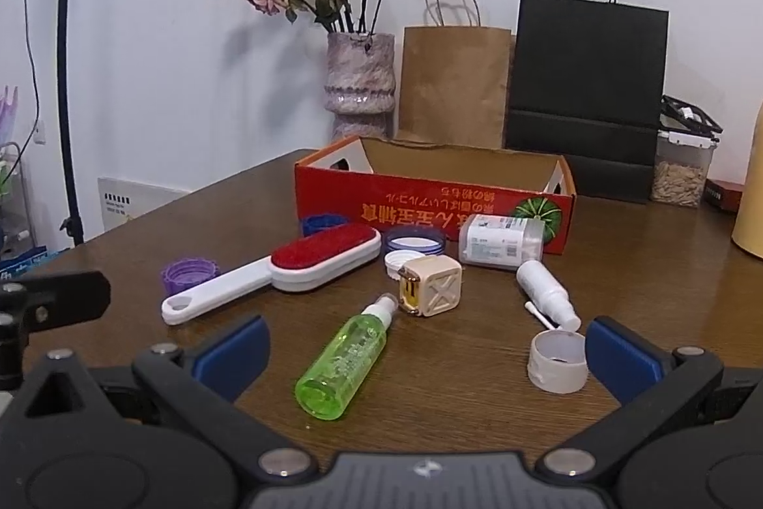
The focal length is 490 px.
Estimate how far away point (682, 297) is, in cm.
44.3
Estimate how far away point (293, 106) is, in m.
1.009
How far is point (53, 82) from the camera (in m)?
1.204
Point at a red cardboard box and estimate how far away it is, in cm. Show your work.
Pixel: (364, 179)
Endpoints: (295, 170), (573, 206)
Apparent size = sqrt((573 - 295)**2 + (206 - 170)**2) = 280 px
True size ~ 32.3 cm
Depth = focal length * true size / apparent size = 490 * 32.3 / 280 = 56.5 cm
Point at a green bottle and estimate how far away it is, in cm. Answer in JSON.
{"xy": [328, 385], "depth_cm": 26.2}
